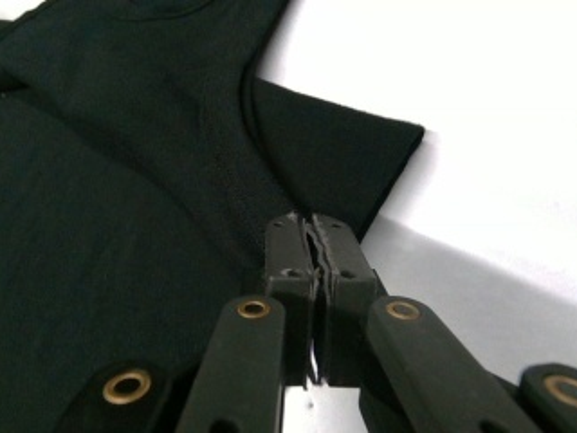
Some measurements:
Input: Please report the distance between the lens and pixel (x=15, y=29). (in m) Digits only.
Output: 0.278
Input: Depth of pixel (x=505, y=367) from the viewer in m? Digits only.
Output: 0.104
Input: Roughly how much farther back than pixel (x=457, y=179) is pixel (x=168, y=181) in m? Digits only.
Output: 0.046
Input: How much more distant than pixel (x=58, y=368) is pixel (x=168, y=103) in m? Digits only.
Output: 0.028
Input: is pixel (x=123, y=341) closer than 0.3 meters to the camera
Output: Yep
